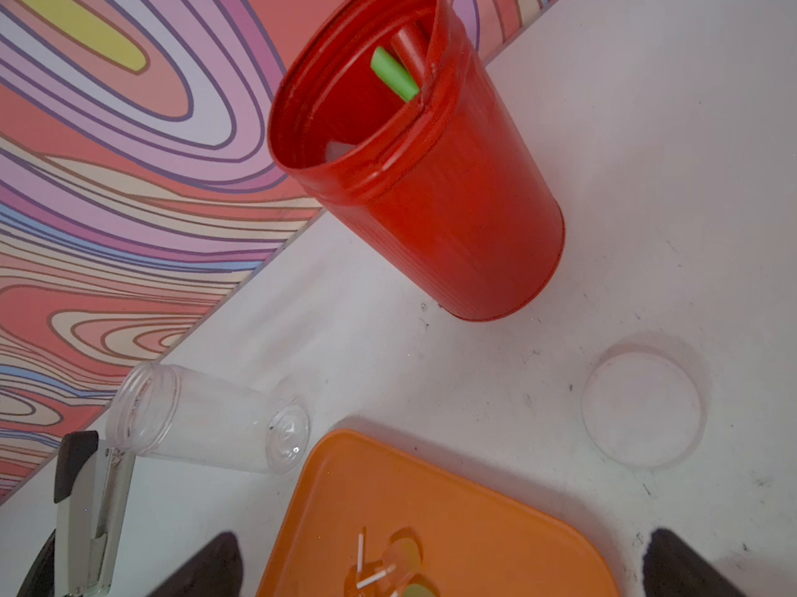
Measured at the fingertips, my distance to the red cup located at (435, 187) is 14.0 cm.
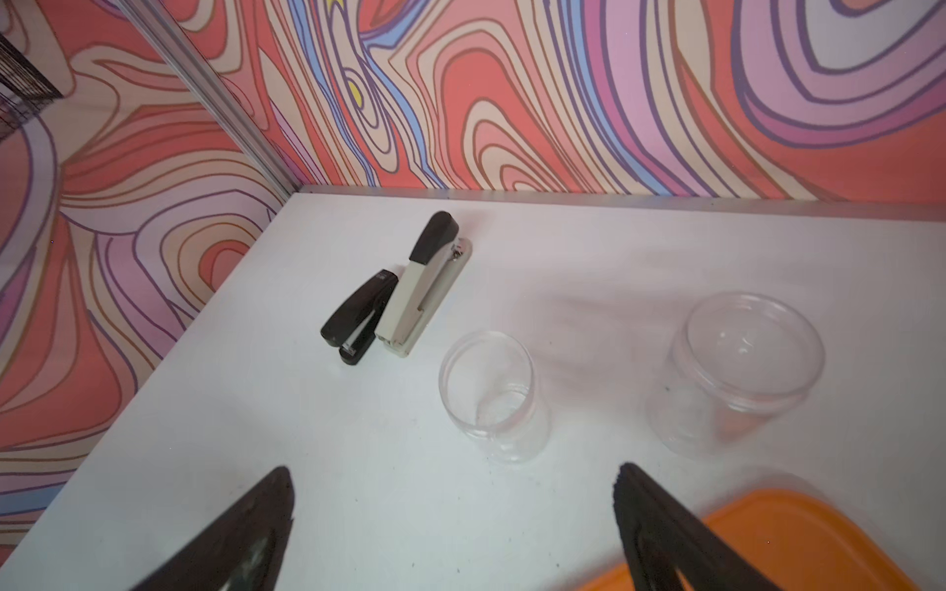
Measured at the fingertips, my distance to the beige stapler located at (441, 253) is 28.4 cm.
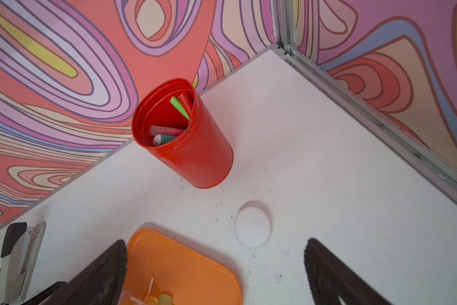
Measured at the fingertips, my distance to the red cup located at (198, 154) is 16.9 cm.
